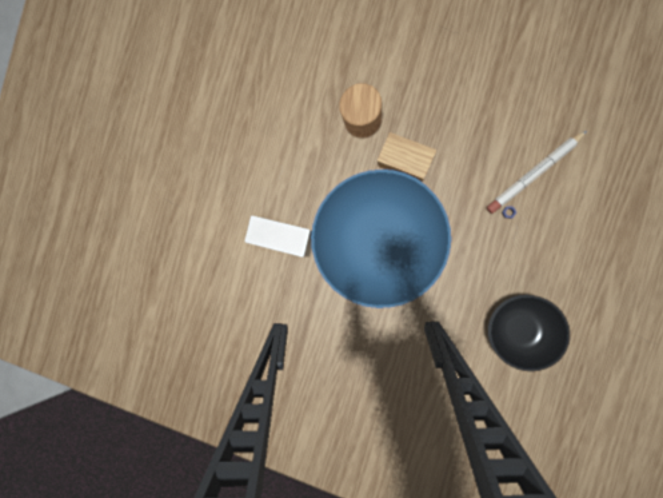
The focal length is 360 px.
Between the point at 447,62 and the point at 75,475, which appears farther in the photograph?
the point at 75,475

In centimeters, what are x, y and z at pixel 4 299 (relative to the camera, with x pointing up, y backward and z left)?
(-7.3, -51.3, 46.8)

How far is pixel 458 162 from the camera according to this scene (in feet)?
1.377

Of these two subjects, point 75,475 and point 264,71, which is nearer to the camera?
point 264,71

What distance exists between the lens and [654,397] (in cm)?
38.2

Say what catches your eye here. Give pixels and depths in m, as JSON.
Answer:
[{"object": "bowl", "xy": [380, 238], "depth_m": 0.428}, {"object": "pencil", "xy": [534, 174], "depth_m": 0.397}, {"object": "cylinder", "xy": [362, 110], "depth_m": 0.393}, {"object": "nut", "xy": [506, 215], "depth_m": 0.404}, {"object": "block", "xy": [279, 236], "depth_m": 0.415}]

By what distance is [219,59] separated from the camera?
18.53 inches

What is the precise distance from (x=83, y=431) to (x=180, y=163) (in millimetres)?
600

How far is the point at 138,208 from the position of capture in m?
0.483

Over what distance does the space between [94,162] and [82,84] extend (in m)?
0.112

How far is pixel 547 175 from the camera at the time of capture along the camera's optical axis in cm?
40.4

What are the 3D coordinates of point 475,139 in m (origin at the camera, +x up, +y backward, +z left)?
(0.127, -0.417, -0.167)

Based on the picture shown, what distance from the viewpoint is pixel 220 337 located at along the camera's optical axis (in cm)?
46.0

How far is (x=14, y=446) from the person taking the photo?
0.623 meters

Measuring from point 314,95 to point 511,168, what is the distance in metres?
0.251

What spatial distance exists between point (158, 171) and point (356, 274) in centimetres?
29.9

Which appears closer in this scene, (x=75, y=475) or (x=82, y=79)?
(x=82, y=79)

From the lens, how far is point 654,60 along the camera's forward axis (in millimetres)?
391
